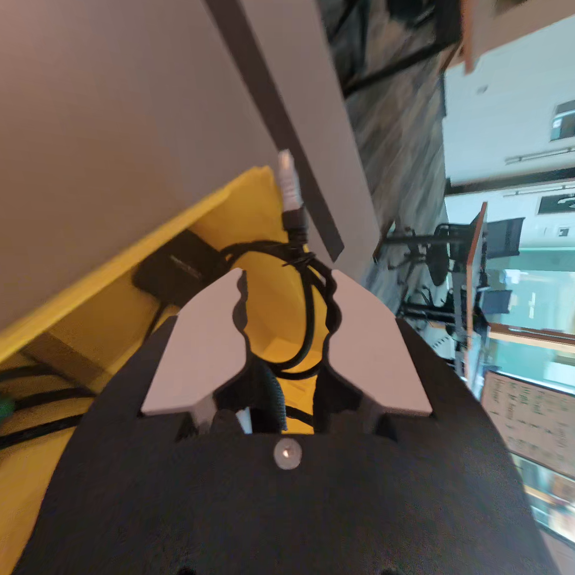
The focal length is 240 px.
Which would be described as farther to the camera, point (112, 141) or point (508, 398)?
point (508, 398)

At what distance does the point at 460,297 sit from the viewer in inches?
79.23

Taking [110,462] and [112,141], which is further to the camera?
[112,141]

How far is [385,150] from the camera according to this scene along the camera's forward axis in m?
2.222

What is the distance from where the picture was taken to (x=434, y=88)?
123.76 inches

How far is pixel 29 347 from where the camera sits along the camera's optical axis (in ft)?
0.486

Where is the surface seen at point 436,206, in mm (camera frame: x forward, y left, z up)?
(3828, -2364, 1281)

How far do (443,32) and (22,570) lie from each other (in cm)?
161.9

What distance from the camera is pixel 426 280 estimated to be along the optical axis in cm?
377.9

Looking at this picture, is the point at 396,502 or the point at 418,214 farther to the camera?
the point at 418,214

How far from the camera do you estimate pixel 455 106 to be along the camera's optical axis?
335.9cm

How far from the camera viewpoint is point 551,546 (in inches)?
25.60

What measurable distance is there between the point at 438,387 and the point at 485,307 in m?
4.026

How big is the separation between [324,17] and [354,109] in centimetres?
52.9

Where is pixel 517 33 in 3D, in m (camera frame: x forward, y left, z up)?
(2.776, -2.645, 2.917)

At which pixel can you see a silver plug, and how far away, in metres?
[289, 186], 0.144 metres

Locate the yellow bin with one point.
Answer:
(78,311)

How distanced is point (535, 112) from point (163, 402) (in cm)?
486.7

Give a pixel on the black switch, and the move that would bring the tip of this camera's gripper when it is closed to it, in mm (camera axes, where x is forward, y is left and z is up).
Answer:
(177, 270), offset (54, 90, 5)

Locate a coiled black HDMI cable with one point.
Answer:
(298, 255)

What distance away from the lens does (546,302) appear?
4.087 meters
